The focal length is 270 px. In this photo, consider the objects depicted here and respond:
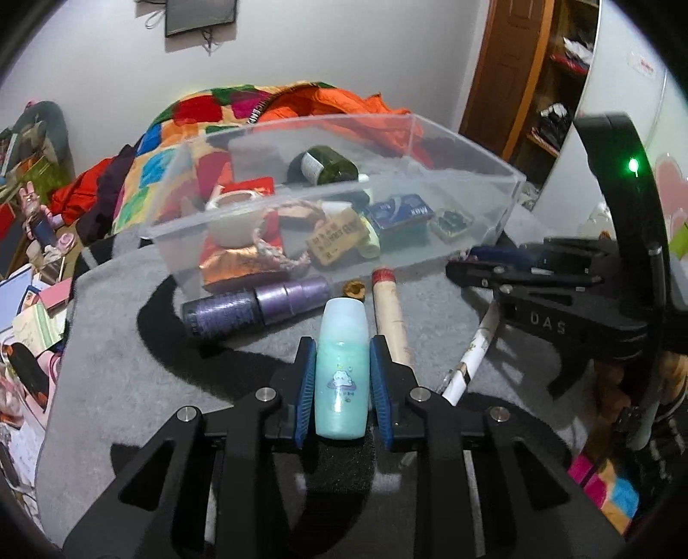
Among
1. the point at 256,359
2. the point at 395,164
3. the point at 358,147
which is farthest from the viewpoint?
the point at 395,164

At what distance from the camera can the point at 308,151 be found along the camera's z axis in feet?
0.782

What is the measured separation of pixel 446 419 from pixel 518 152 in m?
1.554

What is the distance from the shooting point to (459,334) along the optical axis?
0.150m

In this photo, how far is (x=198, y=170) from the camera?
214 millimetres

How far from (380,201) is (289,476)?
143mm

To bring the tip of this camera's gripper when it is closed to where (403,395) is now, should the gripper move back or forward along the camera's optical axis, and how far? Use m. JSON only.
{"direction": "back", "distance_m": 0.051}

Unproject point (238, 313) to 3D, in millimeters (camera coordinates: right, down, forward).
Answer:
(-55, 18, 128)

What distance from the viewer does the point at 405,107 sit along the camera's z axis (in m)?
1.764

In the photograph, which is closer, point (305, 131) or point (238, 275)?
point (238, 275)

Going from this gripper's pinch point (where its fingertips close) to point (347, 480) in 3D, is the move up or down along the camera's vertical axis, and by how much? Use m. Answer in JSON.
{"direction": "down", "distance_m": 0.055}

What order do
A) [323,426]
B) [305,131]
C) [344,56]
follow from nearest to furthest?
[323,426] < [305,131] < [344,56]

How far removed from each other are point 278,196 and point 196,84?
1639 millimetres

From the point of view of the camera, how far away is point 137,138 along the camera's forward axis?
1.060 meters

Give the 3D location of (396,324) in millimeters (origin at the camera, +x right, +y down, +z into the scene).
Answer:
(28, 25, 137)

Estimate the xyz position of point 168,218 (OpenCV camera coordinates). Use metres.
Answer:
(-0.103, -0.035, 0.127)

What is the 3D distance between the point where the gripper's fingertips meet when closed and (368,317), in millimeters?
33

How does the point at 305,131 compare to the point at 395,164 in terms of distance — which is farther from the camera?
the point at 395,164

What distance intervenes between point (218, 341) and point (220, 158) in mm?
180

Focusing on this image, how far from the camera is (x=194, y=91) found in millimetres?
1061

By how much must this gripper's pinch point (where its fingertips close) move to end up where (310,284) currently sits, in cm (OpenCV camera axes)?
(-1.9, -3.1, 1.8)

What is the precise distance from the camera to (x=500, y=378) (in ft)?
0.419

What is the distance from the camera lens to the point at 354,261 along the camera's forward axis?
6.51 inches

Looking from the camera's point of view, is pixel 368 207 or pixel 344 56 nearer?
pixel 368 207

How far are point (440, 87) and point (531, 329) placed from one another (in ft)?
7.836

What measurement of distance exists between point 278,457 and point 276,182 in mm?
246

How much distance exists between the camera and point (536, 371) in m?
0.128
